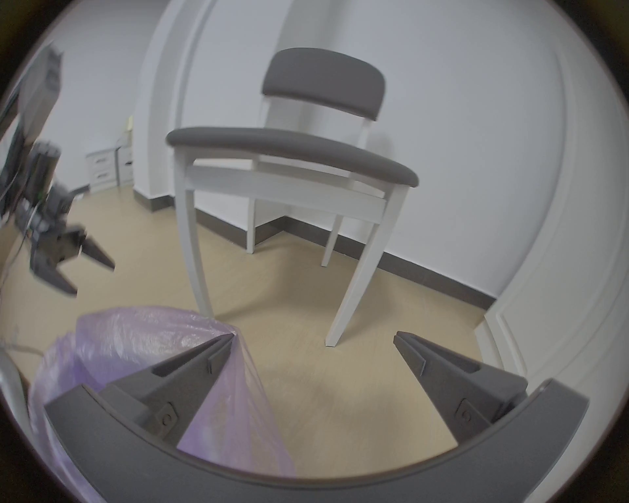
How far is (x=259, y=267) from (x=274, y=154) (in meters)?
0.52

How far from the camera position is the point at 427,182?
1.918 feet

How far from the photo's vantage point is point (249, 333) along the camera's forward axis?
40.4 cm

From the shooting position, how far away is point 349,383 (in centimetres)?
33.5

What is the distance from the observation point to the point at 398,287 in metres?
0.70

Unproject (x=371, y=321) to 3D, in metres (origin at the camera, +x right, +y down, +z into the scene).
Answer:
(0.191, 0.229, 0.519)

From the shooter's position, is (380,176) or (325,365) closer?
(380,176)

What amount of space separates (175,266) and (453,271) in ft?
3.96

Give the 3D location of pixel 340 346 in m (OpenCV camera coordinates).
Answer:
(0.073, 0.258, 0.424)

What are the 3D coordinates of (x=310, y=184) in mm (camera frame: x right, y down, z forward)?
(-5, -91, 221)

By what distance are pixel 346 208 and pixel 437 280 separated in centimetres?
75.9

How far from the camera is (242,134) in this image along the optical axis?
0.548 ft

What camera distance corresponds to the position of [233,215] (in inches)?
26.76

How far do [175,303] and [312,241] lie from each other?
0.67 m

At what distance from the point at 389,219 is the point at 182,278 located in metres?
0.65

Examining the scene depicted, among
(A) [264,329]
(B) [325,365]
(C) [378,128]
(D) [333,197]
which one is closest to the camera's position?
(D) [333,197]

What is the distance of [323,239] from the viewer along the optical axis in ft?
2.85

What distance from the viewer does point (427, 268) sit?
28.21 inches

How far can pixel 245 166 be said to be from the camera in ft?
1.86

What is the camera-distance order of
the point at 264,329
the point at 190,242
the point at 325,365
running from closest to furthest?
the point at 190,242, the point at 325,365, the point at 264,329

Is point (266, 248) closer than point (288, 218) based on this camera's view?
Yes

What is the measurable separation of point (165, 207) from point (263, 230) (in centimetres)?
81.1
